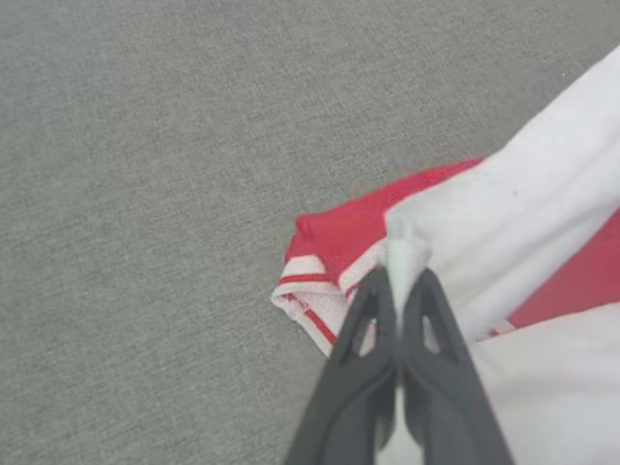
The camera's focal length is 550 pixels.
Operator: Which is closer: pixel column 191, row 74, pixel column 306, row 302?
Robot: pixel column 306, row 302
Operator: Which has the larger distance to the camera, pixel column 100, row 179 or pixel column 493, row 357?
Robot: pixel column 100, row 179
Operator: Find the real distance, not the image one, between pixel column 493, row 357 and pixel column 306, row 302.
Robot: 7.8 cm
Operator: Where along the depth axis is pixel column 204, row 268, counting from the camera?
Robot: 24.0 cm
